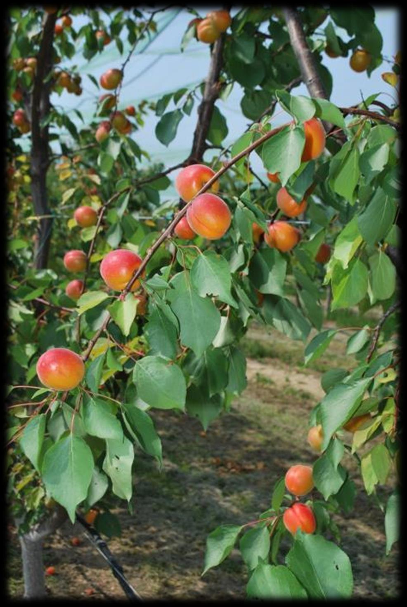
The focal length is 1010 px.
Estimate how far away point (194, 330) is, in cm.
102.7
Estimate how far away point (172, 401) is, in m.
1.019
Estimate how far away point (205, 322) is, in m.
1.028
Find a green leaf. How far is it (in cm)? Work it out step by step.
Position in the image: (68, 472)
Edge pixels: (69, 434), (71, 521)
Size in the image = √((71 − 69)² + (521 − 434)²) = 87 px
Actual size ≈ 8.5 cm
Depth = focal length × actual size / size in the image = 1010 × 8.5 / 87 = 98.7 cm
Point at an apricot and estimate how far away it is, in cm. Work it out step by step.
Position in the image: (60, 369)
Edge pixels: (36, 365), (84, 372)
Size in the image = √((84 − 36)² + (372 − 365)²) = 49 px
Actual size ≈ 5.0 cm
Depth = focal length × actual size / size in the image = 1010 × 5.0 / 49 = 103.1 cm
